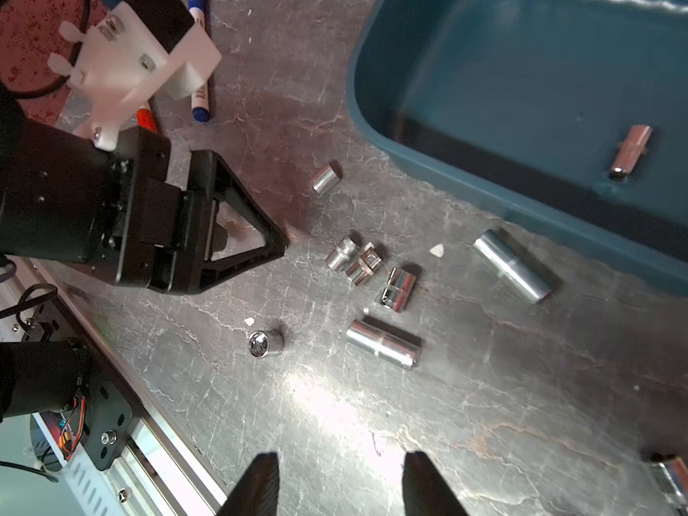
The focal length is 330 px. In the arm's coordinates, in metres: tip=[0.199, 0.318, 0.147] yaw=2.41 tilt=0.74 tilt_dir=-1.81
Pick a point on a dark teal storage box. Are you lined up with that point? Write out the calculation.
Dark teal storage box: at (498, 94)
Spot straight below the gripper: (417, 405)
Error right in the picture ≈ 0.063 m
Error up in the picture ≈ 0.189 m
Picture right, in the arm's axes = (cos(yaw), sin(yaw)) = (cos(2.41), sin(2.41)) = (-0.744, 0.668)
Picture up, in the arm's axes = (-sin(yaw), cos(yaw)) = (-0.668, -0.744)
Move = error right × picture right + error up × picture up = 0.063 × (-0.744, 0.668) + 0.189 × (-0.668, -0.744) = (-0.173, -0.099) m
Goal = tip + move = (0.199, 0.318) + (-0.173, -0.099) = (0.026, 0.219) m
Distance to move = √((-0.173)² + (-0.099)²) = 0.199 m
Lined up (within 0.02 m)? 0.199 ≥ 0.02, so no
